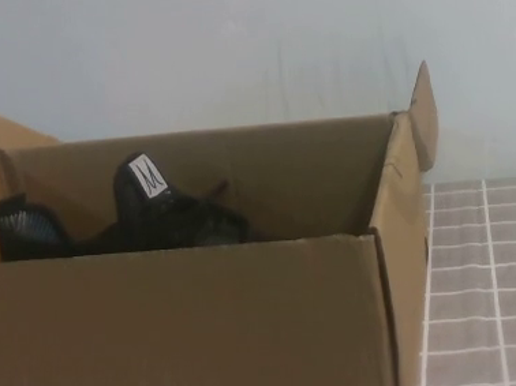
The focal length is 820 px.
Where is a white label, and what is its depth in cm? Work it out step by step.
Position in the image: (153, 183)
Edge pixels: (137, 158), (159, 193)
Apparent span = sqrt((159 - 137)^2 + (193 - 158)^2) = 41 px
True span: about 2.7 cm
Distance from the camera = focal length * true span / apparent span = 820 * 2.7 / 41 = 54.0 cm
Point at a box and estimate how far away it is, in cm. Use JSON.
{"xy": [268, 347], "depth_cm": 41.2}
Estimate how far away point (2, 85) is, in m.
0.822
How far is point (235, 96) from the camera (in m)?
0.793
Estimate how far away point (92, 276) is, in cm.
40.8
